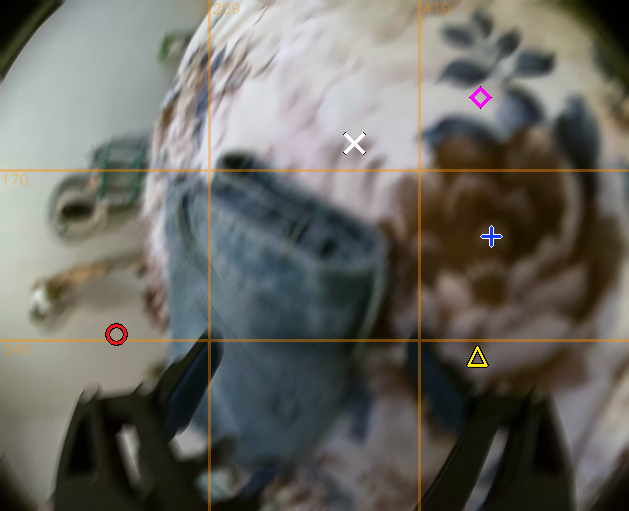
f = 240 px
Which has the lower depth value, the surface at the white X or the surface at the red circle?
surface at the white X
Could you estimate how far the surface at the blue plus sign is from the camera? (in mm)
95
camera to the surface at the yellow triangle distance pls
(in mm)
101
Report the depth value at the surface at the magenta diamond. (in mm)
83
